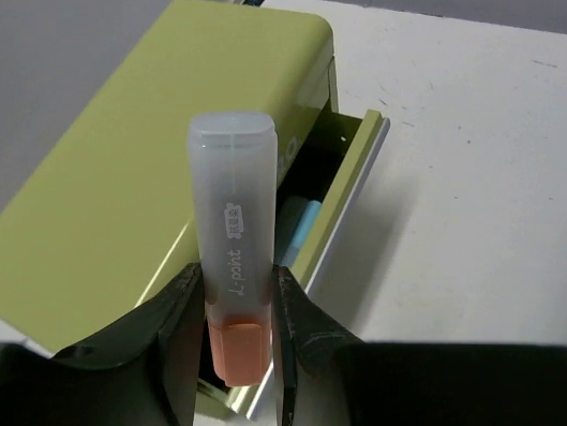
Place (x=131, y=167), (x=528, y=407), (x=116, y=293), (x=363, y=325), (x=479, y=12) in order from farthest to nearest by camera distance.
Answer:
(x=479, y=12), (x=363, y=325), (x=131, y=167), (x=116, y=293), (x=528, y=407)

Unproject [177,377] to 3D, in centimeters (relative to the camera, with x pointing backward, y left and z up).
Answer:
(-8.7, 2.3, -3.5)

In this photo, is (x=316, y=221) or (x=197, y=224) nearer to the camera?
(x=197, y=224)

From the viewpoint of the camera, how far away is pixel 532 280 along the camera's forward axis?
1.290 feet

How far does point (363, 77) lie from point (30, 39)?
15.33 inches

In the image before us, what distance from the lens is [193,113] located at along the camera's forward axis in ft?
0.91

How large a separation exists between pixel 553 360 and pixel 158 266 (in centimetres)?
21.1

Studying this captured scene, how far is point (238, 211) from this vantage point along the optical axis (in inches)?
4.46

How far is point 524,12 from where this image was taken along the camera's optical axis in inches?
22.33

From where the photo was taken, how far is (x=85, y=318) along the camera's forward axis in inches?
8.45

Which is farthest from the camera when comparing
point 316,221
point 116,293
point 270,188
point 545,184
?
point 545,184

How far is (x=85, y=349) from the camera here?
7.2cm

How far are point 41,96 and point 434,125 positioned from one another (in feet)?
1.47

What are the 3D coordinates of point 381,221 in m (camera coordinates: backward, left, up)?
(-0.447, -0.101, -0.009)

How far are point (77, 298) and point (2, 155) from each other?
1.033 feet

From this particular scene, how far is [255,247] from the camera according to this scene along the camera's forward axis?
0.12m

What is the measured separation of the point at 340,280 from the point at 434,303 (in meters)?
0.09

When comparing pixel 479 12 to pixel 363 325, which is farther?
pixel 479 12

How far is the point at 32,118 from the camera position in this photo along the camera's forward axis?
18.08 inches

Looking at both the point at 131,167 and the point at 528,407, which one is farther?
the point at 131,167

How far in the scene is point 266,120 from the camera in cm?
10.6

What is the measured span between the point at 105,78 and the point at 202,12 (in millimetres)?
260

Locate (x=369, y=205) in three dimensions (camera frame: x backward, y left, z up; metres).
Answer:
(-0.459, -0.091, 0.008)
